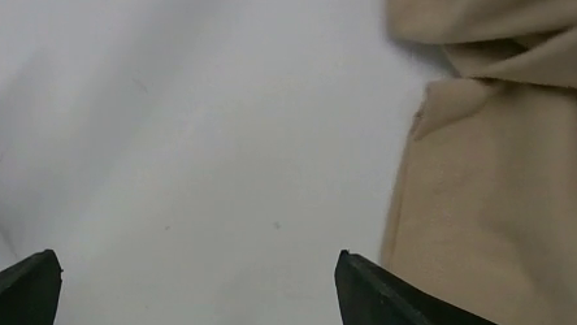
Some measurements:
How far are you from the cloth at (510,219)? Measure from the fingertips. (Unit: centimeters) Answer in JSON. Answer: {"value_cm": 14.8}
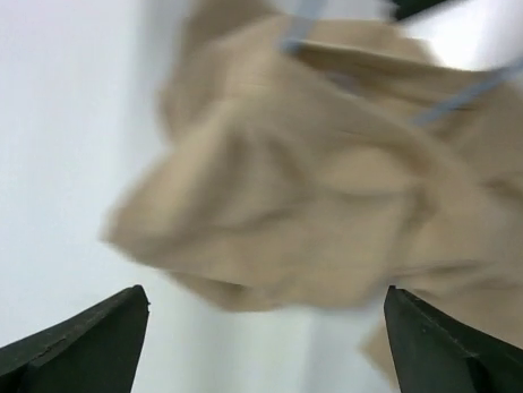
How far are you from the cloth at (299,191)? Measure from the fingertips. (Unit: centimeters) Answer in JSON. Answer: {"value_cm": 14.4}
